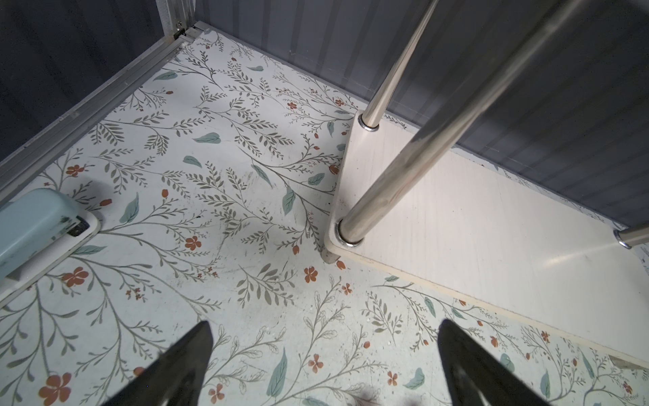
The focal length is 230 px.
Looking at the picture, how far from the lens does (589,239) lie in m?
0.344

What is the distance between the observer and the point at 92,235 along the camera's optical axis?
0.688ft

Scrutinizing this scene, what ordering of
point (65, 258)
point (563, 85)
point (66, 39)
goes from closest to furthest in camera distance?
point (65, 258) < point (66, 39) < point (563, 85)

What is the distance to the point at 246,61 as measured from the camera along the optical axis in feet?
1.280

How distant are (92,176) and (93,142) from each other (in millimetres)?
42

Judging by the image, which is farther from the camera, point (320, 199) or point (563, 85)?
point (563, 85)

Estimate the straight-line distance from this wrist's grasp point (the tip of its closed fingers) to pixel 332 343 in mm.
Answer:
163

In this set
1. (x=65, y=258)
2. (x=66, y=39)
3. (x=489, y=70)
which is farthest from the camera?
(x=66, y=39)

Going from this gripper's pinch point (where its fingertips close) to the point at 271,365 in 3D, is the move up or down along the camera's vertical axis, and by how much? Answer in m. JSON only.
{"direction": "down", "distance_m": 0.089}

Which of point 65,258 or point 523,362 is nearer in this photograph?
point 65,258

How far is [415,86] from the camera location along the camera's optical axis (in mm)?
440

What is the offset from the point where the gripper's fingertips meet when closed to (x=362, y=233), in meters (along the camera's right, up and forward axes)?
(0.034, 0.026, 0.106)

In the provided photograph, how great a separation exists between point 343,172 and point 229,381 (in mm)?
212

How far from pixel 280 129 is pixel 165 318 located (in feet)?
0.840

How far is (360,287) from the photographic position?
270 mm

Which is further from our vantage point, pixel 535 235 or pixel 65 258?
pixel 535 235

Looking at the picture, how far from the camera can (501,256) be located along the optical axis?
0.890 feet

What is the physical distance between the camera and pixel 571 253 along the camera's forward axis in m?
0.315

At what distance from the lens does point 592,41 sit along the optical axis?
1.095 ft

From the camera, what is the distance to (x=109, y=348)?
0.599 feet

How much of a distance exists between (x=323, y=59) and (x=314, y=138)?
187mm

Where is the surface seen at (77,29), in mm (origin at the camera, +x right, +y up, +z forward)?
(-312, 204, 287)

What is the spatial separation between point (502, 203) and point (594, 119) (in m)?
0.289

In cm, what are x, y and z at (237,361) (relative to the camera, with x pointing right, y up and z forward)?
(-7.8, -13.2, 20.4)

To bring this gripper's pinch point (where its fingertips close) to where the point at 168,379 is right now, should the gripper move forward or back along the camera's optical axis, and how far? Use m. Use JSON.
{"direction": "back", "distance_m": 0.026}

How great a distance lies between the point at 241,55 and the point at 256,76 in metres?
0.051

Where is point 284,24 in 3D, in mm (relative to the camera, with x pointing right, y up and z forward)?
(-73, 301, 411)
